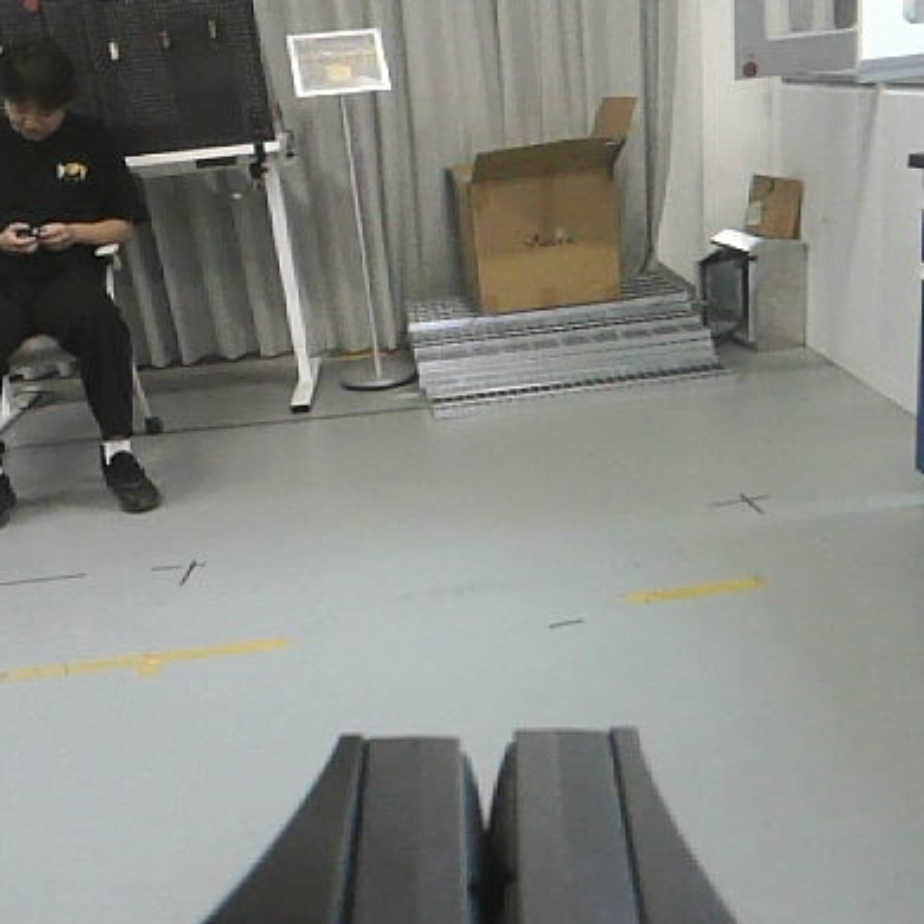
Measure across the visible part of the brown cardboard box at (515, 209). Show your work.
Real size: about 54.1 cm
Edges: (458, 216), (618, 198)
Size in the image = sqrt((618 - 458)^2 + (216 - 198)^2) = 161 px
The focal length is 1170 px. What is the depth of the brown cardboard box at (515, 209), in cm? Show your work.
Depth = focal length * real size / size in the image = 1170 * 54.1 / 161 = 393.1 cm
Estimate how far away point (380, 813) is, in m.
0.08
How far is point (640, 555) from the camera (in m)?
2.52
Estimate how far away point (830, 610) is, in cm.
219.9
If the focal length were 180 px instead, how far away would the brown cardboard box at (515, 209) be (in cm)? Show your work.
Depth = focal length * real size / size in the image = 180 * 54.1 / 161 = 60.5 cm
